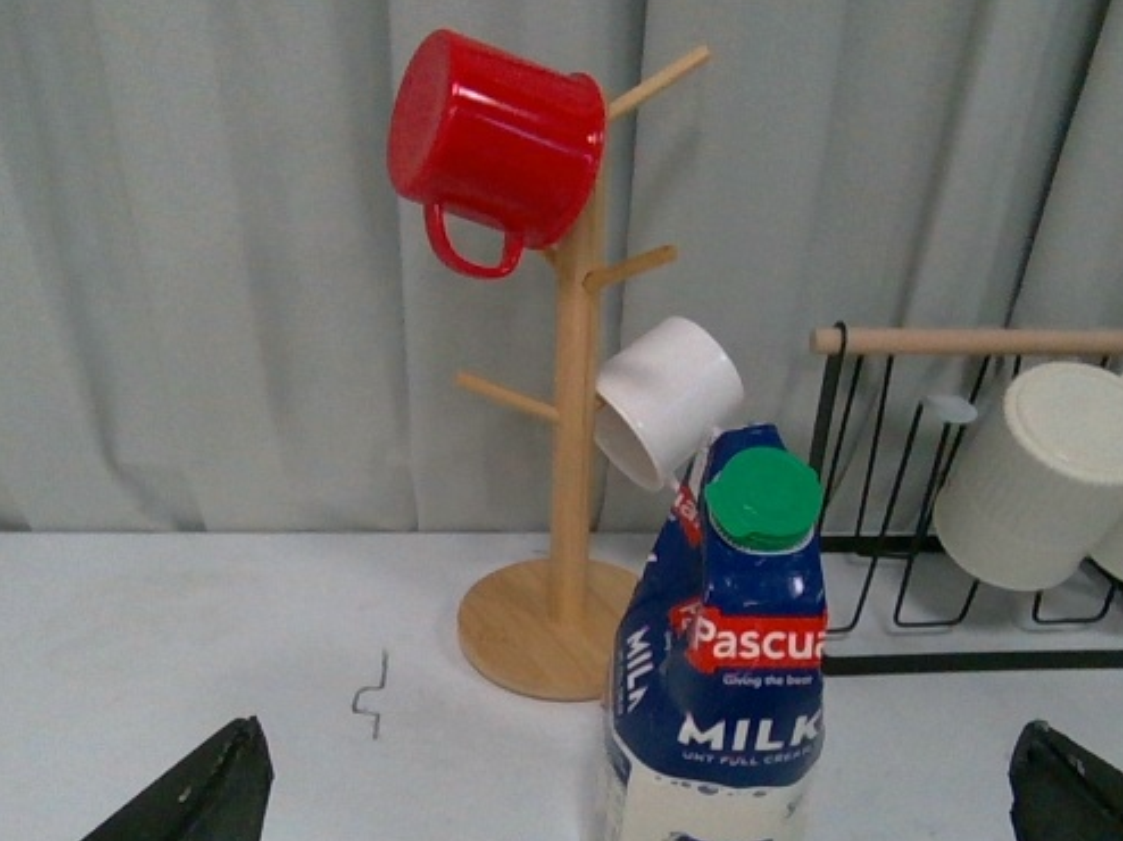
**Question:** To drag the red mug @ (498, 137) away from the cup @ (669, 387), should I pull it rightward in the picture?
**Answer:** no

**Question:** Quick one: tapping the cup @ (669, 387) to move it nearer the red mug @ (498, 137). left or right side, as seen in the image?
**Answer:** right

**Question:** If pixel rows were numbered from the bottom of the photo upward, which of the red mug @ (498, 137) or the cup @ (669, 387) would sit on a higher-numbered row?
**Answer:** the red mug

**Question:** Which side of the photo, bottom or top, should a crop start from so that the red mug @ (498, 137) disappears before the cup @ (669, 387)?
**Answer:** top

